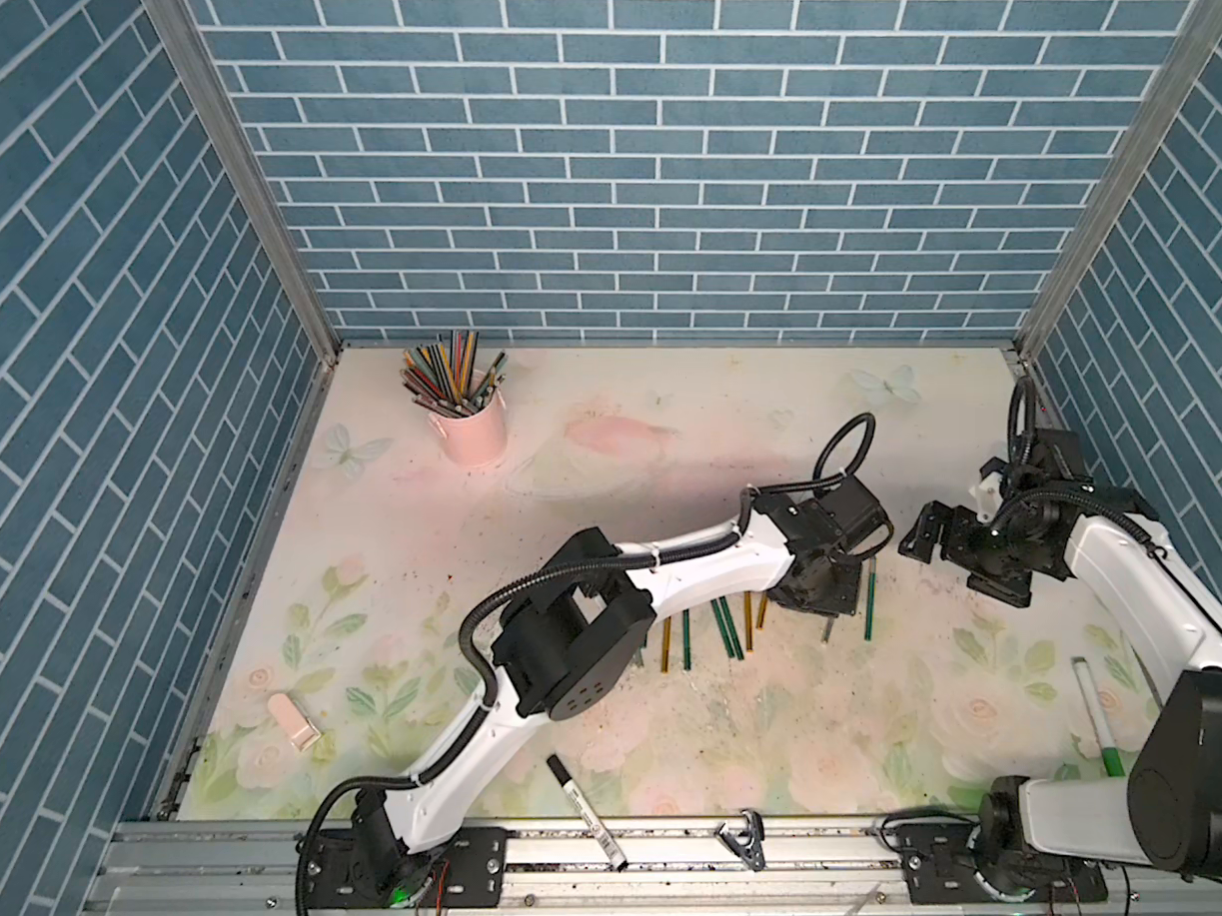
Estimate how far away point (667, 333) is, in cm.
126.9
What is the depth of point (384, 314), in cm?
122.6
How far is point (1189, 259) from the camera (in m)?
0.91
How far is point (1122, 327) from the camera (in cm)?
103.9
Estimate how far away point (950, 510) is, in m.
0.80
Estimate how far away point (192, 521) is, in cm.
91.3
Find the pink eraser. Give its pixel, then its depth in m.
(299, 729), 0.815 m
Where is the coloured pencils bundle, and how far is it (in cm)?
(441, 373), 100.0 cm
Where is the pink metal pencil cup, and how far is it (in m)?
(478, 439), 1.024 m
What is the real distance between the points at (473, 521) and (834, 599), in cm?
49.8
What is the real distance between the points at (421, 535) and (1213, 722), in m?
0.87
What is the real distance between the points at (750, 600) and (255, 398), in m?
0.75
